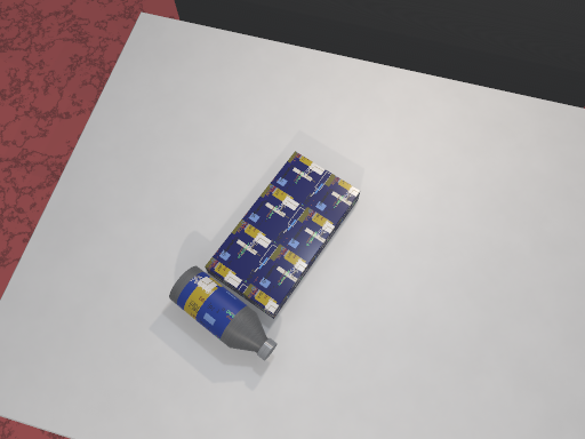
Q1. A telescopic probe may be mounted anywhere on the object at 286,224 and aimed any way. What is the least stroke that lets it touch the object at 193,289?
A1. 0.6cm

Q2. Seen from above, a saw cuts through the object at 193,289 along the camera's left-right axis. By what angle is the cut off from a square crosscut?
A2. 51°

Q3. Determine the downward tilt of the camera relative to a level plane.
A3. 68°

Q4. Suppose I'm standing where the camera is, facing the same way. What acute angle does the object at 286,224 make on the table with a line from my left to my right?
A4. 55°

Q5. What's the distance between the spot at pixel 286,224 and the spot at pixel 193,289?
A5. 17.2cm

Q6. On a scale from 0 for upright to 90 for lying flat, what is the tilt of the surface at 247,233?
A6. 90°

